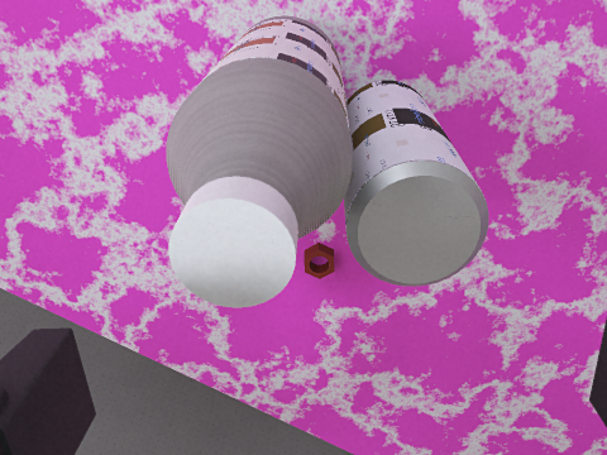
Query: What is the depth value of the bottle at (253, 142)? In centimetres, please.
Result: 14.9
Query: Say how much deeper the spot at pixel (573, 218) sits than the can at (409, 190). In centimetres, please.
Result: 15.0
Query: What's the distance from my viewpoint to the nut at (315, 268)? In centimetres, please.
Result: 35.7
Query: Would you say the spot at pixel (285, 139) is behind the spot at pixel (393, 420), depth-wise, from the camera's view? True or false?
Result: False.
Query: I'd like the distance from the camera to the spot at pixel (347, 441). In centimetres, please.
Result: 44.0
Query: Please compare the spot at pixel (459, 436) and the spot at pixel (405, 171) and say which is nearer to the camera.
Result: spot at pixel (405, 171)
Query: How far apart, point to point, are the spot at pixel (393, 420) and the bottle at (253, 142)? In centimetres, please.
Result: 34.0
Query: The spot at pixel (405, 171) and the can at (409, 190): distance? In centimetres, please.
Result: 0.7
